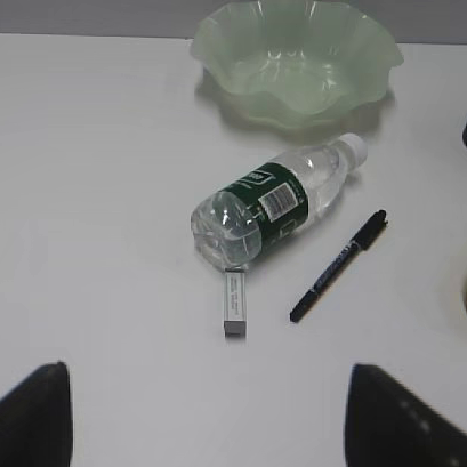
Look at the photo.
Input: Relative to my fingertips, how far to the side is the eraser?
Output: 2.2 cm to the right
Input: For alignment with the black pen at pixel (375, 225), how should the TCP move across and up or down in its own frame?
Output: 14.1 cm to the right; 6.6 cm down
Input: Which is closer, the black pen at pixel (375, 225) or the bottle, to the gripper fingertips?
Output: the bottle
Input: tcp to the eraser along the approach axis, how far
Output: around 25.3 cm
